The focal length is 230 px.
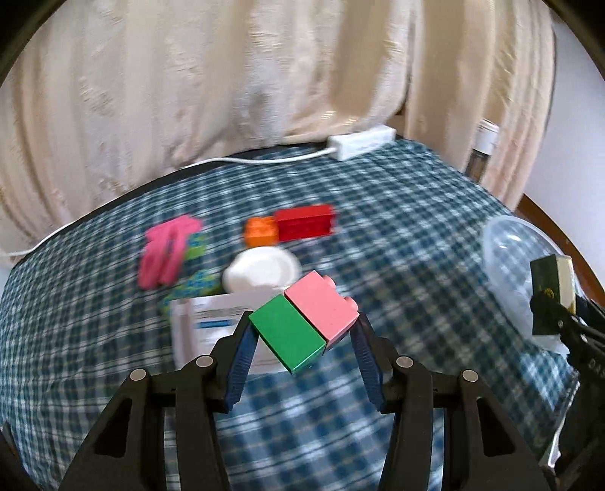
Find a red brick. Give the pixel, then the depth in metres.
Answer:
(305, 224), 0.255 metres

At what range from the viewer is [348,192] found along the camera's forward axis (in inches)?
13.03

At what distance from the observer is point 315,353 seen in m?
0.090

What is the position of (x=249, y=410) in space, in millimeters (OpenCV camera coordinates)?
(-41, 117, 145)

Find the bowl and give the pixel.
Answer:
[510, 257]

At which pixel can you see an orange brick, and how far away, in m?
(261,232), 0.249 m

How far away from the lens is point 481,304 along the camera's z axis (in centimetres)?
19.4

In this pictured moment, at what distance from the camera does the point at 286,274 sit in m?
0.208

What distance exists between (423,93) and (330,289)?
63.9cm

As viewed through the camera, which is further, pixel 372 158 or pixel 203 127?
pixel 372 158

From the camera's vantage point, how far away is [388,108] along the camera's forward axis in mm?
356

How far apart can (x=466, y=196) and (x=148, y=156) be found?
0.596 m

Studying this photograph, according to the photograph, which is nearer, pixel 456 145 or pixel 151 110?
pixel 151 110

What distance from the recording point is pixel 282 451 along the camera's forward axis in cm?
12.3

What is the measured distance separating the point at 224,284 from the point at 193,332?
0.245ft

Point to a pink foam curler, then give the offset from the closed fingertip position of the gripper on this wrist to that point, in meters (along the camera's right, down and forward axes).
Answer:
(166,249), offset (-0.148, -0.042, 0.092)

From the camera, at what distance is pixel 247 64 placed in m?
0.253

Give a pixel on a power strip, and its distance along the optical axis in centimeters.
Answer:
(361, 141), 40.4 centimeters

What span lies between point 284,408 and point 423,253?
0.217m

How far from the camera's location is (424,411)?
4.8cm

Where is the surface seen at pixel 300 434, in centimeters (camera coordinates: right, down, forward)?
(-0.2, 12.9, 13.3)

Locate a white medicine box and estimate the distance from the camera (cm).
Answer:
(211, 325), 15.8 cm

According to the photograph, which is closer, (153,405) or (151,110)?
(153,405)
